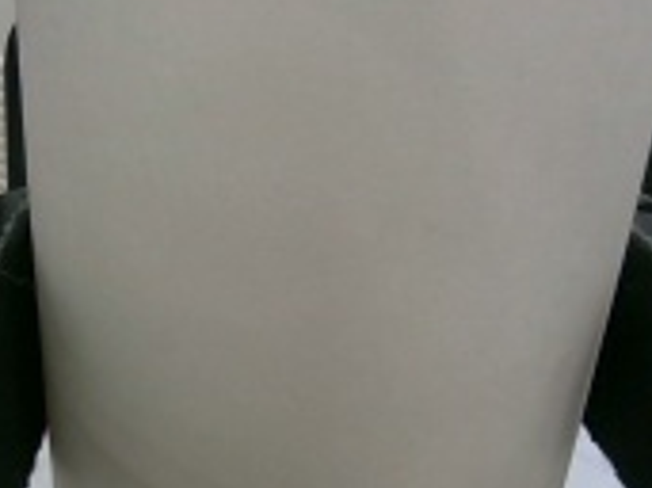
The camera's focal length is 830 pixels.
Q1. Point [223, 230] from point [489, 249], distance?
1: 4 cm
2: 7 cm
3: 2 cm
A1. 3

Q2. In this picture, how far from the camera is point [333, 409]?
1: 11 cm
2: 7 cm
A2. 2

Q3. Depth of point [577, 165] from the viewer?
1: 12 cm
2: 7 cm
A3. 2

